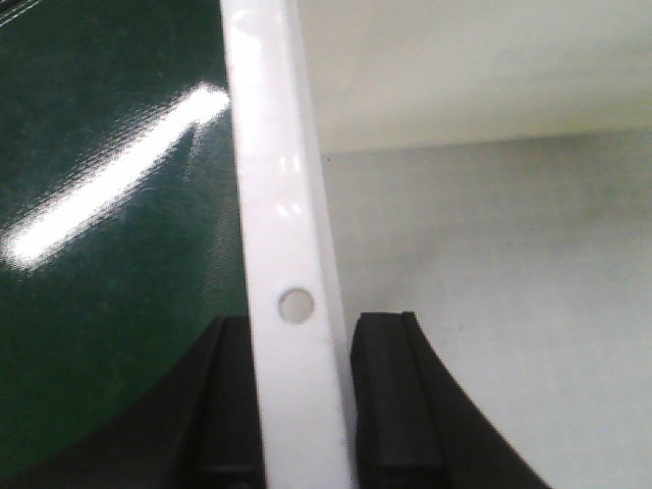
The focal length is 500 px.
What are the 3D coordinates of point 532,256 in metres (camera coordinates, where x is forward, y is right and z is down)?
(0.323, 0.141, 0.021)

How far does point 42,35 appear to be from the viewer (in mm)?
406

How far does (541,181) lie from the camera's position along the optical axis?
0.34 meters

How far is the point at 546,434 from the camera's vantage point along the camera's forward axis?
29.2 centimetres

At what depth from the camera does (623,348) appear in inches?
12.21

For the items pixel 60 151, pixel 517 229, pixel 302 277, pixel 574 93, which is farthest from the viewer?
pixel 60 151

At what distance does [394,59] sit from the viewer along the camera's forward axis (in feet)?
0.76

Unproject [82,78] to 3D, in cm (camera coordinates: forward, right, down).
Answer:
(41.0, -18.5, -11.7)

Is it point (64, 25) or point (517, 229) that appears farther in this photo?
point (64, 25)

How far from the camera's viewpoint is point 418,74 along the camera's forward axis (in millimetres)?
248

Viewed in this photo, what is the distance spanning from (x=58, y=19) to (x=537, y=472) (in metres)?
0.47

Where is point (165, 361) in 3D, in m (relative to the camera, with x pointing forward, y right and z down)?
(0.343, -0.099, 0.093)

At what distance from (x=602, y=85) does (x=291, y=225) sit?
26.1 centimetres

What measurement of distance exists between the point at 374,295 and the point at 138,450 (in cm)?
24.5

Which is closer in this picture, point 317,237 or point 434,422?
point 434,422

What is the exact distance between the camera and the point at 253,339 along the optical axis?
0.297 ft

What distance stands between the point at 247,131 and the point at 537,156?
0.29 m

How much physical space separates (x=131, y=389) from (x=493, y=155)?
284mm

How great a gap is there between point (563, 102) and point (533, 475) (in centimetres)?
28.0

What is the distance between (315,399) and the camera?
0.282 ft

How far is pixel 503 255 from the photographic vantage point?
0.32 meters

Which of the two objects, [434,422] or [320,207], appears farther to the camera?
[320,207]

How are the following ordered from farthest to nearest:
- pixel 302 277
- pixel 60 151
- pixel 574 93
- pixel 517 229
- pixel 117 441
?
1. pixel 60 151
2. pixel 517 229
3. pixel 574 93
4. pixel 302 277
5. pixel 117 441
